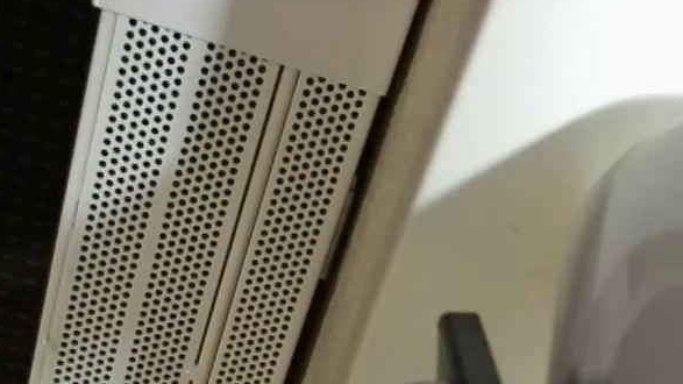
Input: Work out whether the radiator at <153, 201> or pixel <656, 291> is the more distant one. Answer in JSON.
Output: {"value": "radiator at <153, 201>"}
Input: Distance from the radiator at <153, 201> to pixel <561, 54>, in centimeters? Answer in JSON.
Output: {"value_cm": 22.7}
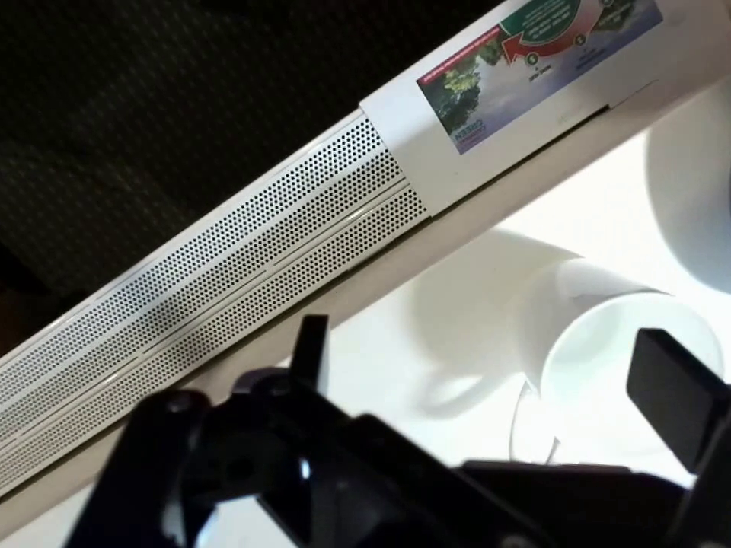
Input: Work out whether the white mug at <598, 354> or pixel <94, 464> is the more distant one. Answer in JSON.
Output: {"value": "pixel <94, 464>"}
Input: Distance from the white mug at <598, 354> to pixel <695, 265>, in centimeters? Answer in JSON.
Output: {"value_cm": 8.3}
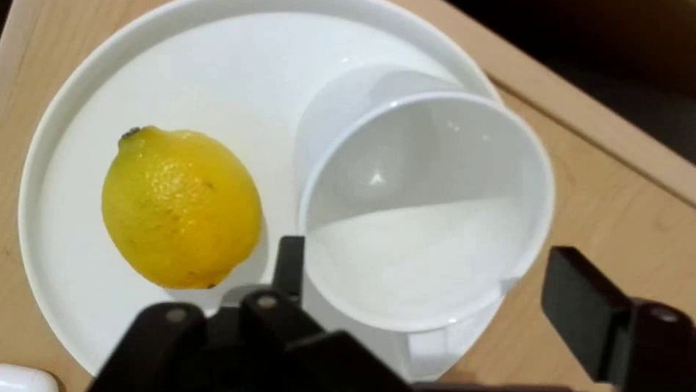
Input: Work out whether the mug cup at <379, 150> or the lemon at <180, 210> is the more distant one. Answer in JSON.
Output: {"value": "mug cup"}
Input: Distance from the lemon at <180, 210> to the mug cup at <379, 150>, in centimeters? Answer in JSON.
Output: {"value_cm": 9.8}
